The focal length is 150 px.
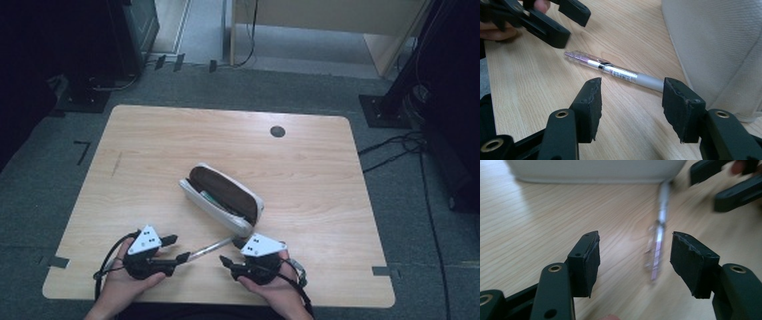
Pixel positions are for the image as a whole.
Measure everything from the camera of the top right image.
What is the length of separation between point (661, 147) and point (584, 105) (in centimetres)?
7.5

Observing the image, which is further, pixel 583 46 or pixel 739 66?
pixel 583 46

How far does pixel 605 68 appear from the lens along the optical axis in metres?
0.155

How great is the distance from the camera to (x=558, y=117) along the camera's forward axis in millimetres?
63

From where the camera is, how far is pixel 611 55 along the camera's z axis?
176mm

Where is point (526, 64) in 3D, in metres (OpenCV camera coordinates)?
(-0.117, -0.019, 0.179)

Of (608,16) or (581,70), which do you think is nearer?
(581,70)

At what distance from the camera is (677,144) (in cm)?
11.0

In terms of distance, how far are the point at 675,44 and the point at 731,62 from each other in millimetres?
98

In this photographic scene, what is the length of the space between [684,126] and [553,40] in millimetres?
137

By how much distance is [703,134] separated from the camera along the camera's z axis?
6.7 cm

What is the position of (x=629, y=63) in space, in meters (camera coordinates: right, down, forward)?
(0.011, -0.019, 0.166)

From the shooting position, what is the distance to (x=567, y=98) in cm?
14.3

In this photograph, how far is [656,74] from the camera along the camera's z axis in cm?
15.2

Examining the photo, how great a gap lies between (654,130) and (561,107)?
88 millimetres

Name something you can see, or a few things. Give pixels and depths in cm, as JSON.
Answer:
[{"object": "pen", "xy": [620, 70], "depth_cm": 14.9}, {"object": "case", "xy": [720, 50], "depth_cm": 8.0}]

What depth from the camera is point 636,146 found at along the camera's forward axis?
4.37 inches

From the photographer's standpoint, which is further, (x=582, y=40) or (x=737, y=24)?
(x=582, y=40)
